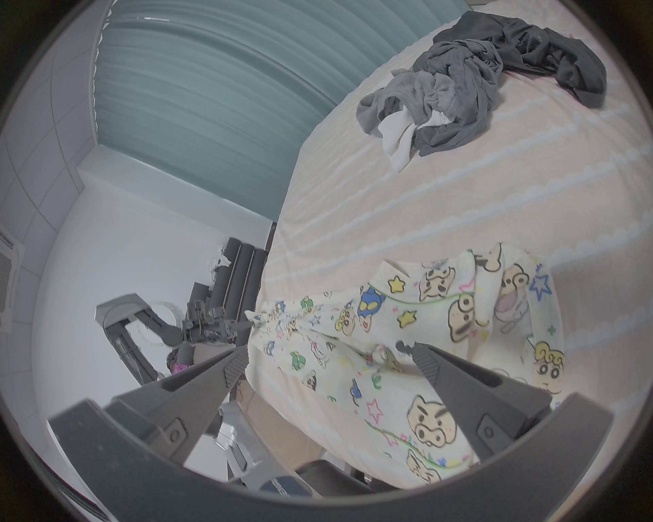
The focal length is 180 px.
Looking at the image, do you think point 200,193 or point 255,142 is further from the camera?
point 200,193

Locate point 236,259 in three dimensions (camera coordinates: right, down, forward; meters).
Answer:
(-1.079, -0.023, 1.983)

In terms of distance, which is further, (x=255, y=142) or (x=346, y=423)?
(x=255, y=142)

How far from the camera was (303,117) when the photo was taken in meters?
1.169

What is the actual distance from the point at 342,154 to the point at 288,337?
56.5cm

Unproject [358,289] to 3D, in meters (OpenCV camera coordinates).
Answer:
(0.052, 0.044, 0.278)

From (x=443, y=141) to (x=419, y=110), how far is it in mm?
68

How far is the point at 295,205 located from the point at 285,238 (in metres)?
0.160

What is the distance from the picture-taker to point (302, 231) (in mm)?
555

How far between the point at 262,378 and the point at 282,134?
1710mm

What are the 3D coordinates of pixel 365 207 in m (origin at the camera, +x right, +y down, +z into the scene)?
(0.081, -0.109, 0.347)

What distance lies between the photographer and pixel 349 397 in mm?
204

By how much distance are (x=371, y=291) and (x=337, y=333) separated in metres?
0.085

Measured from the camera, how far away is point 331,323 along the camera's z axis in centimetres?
27.0

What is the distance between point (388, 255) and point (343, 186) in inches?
10.65

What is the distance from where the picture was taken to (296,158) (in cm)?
154.9

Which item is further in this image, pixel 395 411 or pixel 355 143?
pixel 355 143

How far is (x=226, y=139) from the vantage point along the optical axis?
1315mm

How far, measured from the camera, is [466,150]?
195 millimetres

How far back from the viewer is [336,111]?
83.1 centimetres

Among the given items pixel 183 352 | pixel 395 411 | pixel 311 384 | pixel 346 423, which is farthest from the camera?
pixel 183 352

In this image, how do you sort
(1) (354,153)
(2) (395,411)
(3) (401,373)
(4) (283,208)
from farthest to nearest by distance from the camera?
1. (4) (283,208)
2. (1) (354,153)
3. (3) (401,373)
4. (2) (395,411)

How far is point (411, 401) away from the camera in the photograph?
119 millimetres
